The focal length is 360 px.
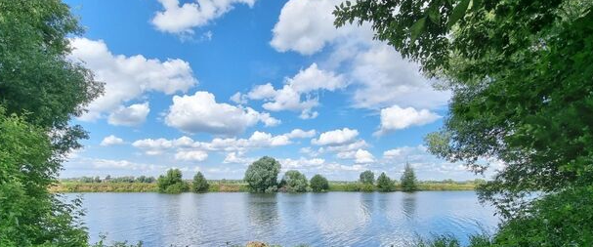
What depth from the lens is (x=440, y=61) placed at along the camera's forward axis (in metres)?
5.26

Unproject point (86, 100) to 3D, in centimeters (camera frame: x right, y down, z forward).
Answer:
(-1075, -120, 1883)

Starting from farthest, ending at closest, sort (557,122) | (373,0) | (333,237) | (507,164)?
1. (333,237)
2. (507,164)
3. (373,0)
4. (557,122)

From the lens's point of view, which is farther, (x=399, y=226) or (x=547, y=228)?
(x=399, y=226)

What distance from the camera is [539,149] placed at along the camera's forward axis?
2.68 meters

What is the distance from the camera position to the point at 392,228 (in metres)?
33.3

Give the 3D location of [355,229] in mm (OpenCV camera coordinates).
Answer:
(5378, 9740, 33318)

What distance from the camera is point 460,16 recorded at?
1236mm

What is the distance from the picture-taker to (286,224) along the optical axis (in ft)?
126

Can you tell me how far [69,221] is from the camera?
995 cm

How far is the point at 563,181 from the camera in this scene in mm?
11777

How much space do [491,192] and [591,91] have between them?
48.8 feet

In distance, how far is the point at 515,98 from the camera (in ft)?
10.8

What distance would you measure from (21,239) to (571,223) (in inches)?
379

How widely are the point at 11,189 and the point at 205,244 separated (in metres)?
21.3

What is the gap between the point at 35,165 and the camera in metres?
10.1

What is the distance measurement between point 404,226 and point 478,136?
858 inches

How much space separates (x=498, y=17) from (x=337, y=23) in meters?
2.15

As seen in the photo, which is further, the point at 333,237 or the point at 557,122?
the point at 333,237

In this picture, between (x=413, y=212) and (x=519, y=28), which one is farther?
(x=413, y=212)

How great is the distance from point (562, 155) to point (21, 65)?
1546 cm

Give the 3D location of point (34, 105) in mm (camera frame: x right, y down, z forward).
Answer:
(-9693, -652, 13654)

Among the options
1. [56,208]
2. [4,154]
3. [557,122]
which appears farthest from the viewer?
[56,208]
